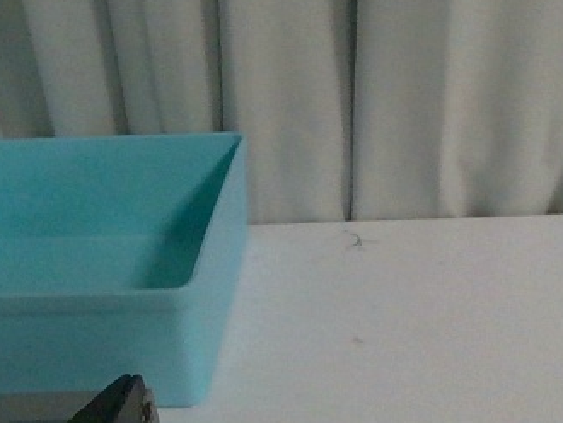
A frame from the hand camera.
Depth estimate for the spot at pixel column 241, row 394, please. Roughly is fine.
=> About 470 millimetres
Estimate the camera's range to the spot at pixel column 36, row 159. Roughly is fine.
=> About 613 millimetres
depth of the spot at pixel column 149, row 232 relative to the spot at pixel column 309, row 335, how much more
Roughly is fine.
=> About 124 millimetres
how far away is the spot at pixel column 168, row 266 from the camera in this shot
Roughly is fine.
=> About 606 millimetres
